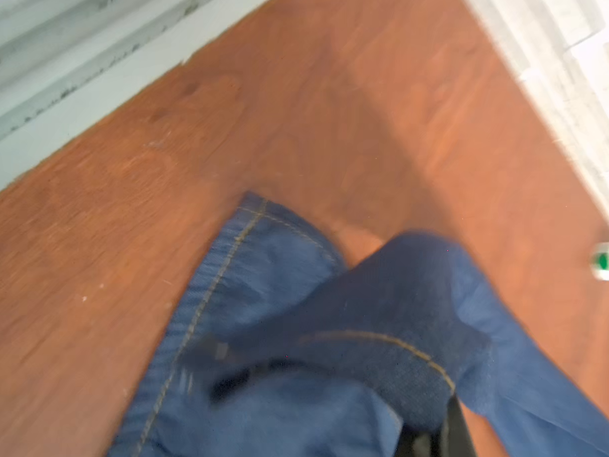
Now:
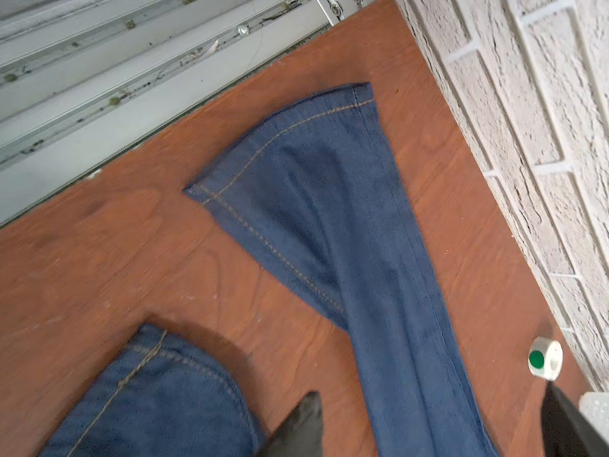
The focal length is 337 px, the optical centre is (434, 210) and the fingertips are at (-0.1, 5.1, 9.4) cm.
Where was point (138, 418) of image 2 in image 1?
[257, 269]
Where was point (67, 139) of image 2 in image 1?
[158, 41]
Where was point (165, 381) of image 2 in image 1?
[274, 240]
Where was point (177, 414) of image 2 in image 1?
[287, 274]
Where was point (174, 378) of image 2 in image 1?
[280, 238]
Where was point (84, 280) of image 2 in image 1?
[193, 152]
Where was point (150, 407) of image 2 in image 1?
[265, 261]
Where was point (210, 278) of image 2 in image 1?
[294, 158]
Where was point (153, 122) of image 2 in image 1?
[224, 22]
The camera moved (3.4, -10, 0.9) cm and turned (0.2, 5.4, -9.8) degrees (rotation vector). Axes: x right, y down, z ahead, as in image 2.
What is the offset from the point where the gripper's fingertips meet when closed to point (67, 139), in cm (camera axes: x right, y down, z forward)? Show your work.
In image 1: (158, 41)
Lens distortion: small
With the camera's turn undone = (158, 41) rotated by (-0.2, -5.4, 9.8) degrees = (138, -22)
Parallax in y = -22 - 139 = -161 px
Pixels from centre = -22 - 210 = -232 px
Depth = (focal length * move down - pixels from centre * move ahead) / parallax = (337 * (-10) - (-232) * 0.9) / (-161) = (-3370 - (-208.8)) / (-161) = -3161.2 / (-161) = 19.6 cm
Right of the camera ~ -21.5 cm
Down from the camera ~ -3.9 cm
Offset = (right, down, depth) - fingertips = (-21.5, -3.9, 19.6) - (-0.1, 5.1, 9.4) = (-21.4, -9.0, 10.2) cm
Between the fingers? no
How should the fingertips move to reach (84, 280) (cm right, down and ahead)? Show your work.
In image 1: (193, 152)
Lens distortion: small
With the camera's turn undone = (193, 152) rotated by (-0.2, -5.4, 9.8) degrees = (157, 103)
Parallax in y = 103 - 280 = -177 px
Pixels from centre = 103 - 210 = -107 px
Depth = (focal length * move down - pixels from centre * move ahead) / parallax = (337 * (-10) - (-107) * 0.9) / (-177) = (-3370 - (-96.3)) / (-177) = -3273.7 / (-177) = 18.5 cm
Right of the camera ~ -19.4 cm
Down from the camera ~ 3.6 cm
Offset = (right, down, depth) - fingertips = (-19.4, 3.6, 18.5) - (-0.1, 5.1, 9.4) = (-19.3, -1.5, 9.1) cm
Between the fingers? no
